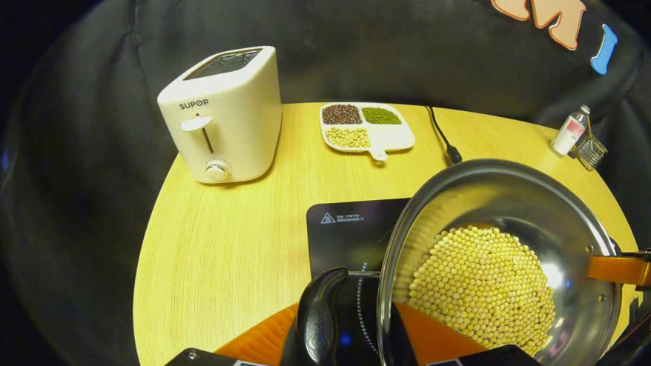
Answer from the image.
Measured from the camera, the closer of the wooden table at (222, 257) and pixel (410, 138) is the wooden table at (222, 257).
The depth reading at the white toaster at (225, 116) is 8.9 in.
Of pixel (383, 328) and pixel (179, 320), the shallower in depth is pixel (383, 328).
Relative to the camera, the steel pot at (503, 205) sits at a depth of 7.4 in.
